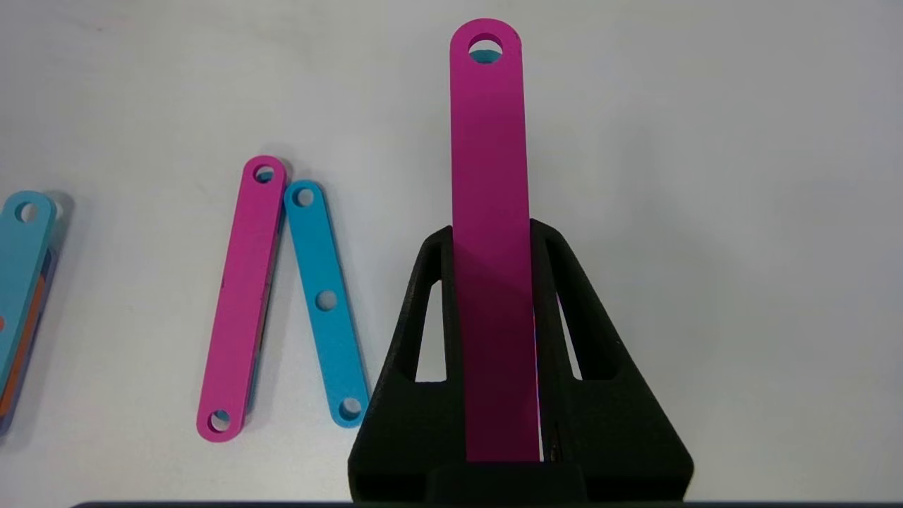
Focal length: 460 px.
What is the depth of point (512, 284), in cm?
11.9
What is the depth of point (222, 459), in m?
0.203
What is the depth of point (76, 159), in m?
0.217
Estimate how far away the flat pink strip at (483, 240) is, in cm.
11.9
